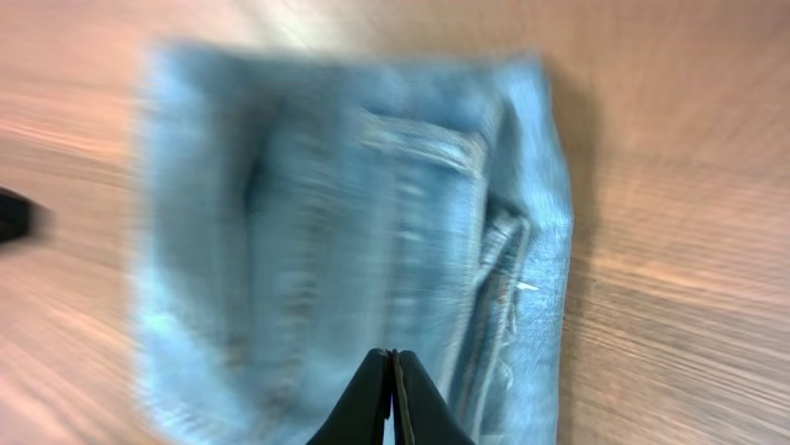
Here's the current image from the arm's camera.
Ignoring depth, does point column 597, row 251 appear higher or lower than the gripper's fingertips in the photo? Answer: higher
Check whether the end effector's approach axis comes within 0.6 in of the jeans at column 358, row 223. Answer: no
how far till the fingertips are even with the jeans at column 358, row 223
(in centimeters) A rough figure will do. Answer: 13 cm
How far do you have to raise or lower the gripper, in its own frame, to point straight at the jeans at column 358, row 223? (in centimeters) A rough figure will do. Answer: down by 2 cm
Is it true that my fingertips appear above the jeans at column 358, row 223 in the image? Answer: no
